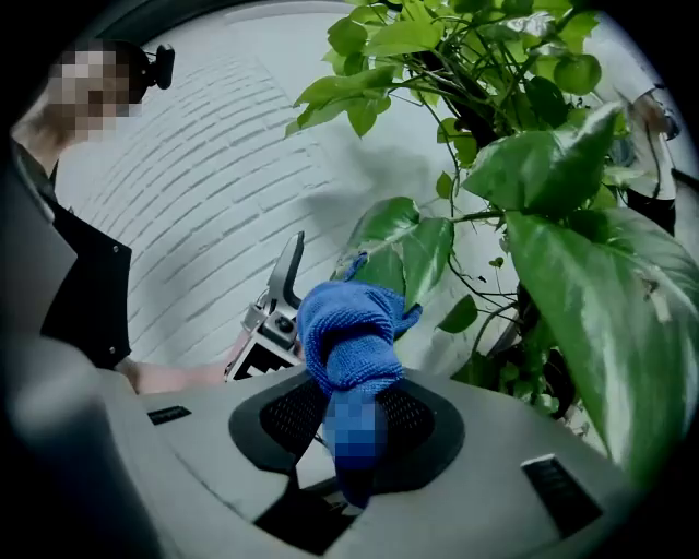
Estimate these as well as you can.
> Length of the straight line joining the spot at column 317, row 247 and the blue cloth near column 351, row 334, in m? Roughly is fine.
Approx. 0.41 m.
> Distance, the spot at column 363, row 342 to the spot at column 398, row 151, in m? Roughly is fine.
Approx. 0.68 m.
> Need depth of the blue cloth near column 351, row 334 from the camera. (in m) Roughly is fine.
Approx. 0.08 m.
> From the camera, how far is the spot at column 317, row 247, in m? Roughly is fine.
Approx. 0.46 m.
